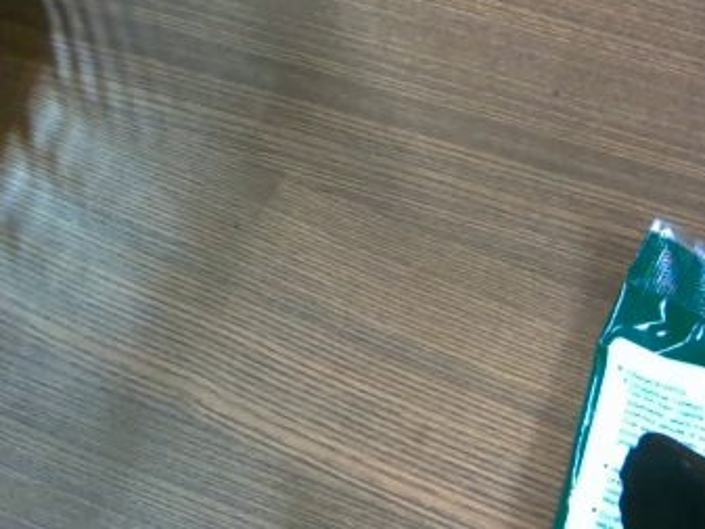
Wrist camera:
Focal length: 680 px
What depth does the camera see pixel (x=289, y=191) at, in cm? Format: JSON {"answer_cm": 27.2}
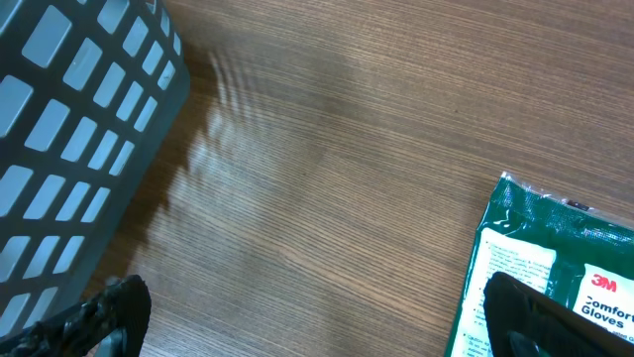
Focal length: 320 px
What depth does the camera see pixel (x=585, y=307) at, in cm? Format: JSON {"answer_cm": 22.0}
